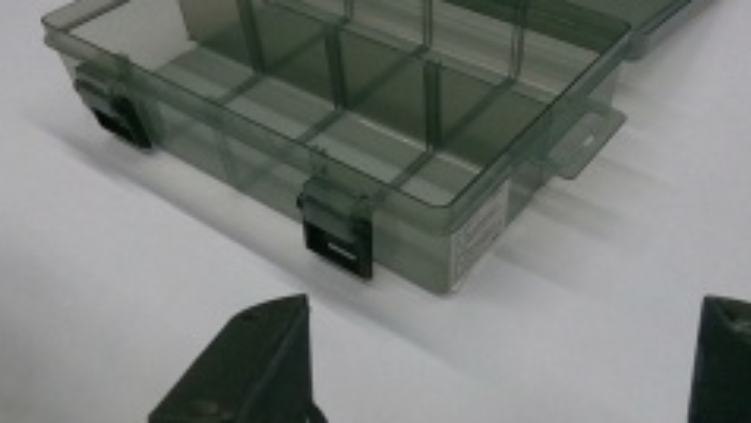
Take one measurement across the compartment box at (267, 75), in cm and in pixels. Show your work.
Actual size ≈ 22.0 cm
Endpoints: (45, 37), (611, 134)
Size in the image = sqrt((611 - 45)^2 + (134 - 37)^2) = 574 px
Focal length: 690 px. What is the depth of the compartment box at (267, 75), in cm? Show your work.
Depth = focal length * actual size / size in the image = 690 * 22.0 / 574 = 26.4 cm
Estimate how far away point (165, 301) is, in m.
0.23
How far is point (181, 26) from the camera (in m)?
0.32
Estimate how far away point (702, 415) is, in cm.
9.7
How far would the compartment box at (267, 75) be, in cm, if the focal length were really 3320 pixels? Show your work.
Depth = focal length * actual size / size in the image = 3320 * 22.0 / 574 = 127.2 cm
